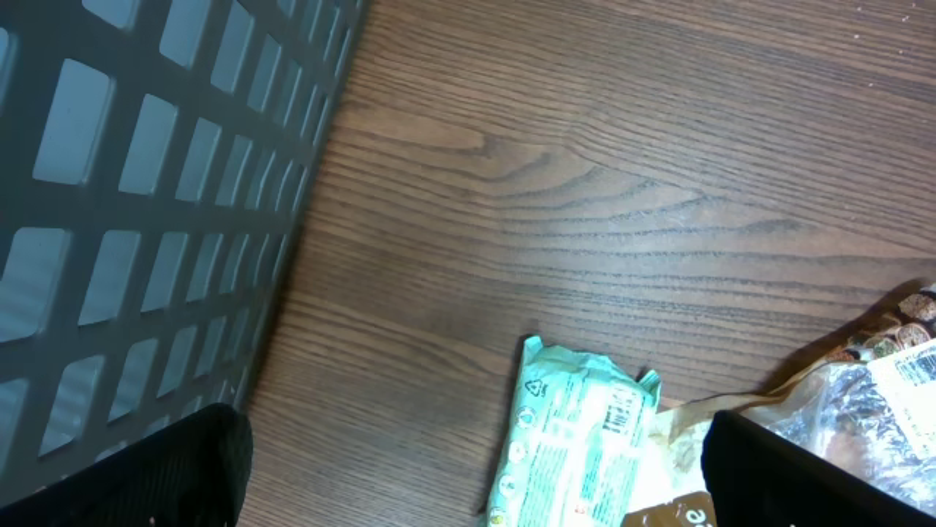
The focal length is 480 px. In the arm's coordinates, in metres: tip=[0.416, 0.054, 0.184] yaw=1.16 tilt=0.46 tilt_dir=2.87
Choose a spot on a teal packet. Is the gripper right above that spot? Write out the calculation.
Teal packet: pixel (582, 412)
Spot straight below the gripper: (488, 322)
Error right in the image: about 0.052 m
Error up in the image: about -0.045 m
Image right, in the arm's axes = (cos(yaw), sin(yaw)) = (cos(1.16), sin(1.16)) = (0.399, 0.917)
Image up, in the arm's axes = (-sin(yaw), cos(yaw)) = (-0.917, 0.399)
Move = error right * image right + error up * image up = 0.052 * (0.399, 0.917) + (-0.045) * (-0.917, 0.399) = (0.062, 0.030) m
Target = tip + move = (0.416, 0.054) + (0.062, 0.030) = (0.478, 0.084) m
Length of the move = sqrt(0.062^2 + 0.030^2) = 0.069 m
Lined up (within 0.02 m)? 0.069 >= 0.02, so no
